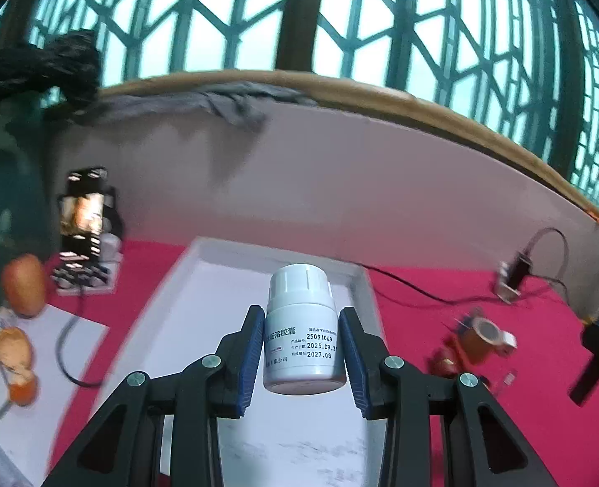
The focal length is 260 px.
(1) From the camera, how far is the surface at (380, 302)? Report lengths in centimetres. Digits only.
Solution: 36.5
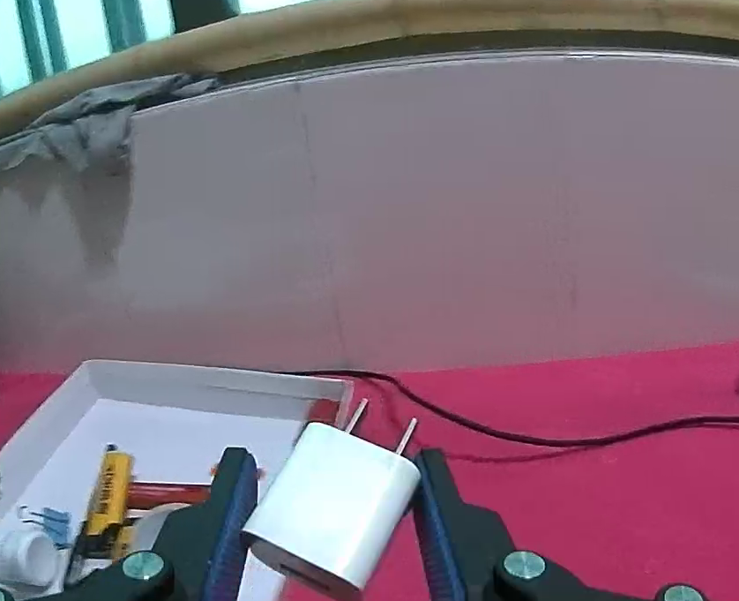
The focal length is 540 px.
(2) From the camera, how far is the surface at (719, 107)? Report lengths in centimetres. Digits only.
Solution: 33.7
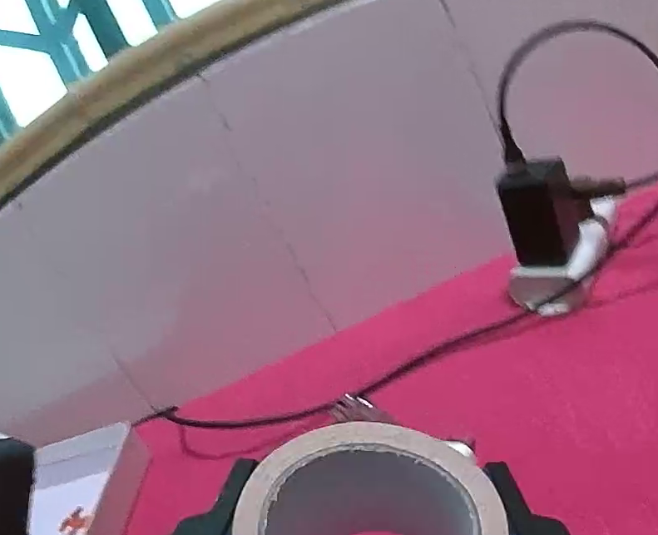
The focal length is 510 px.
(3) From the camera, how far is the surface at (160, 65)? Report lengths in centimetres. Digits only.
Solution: 40.2
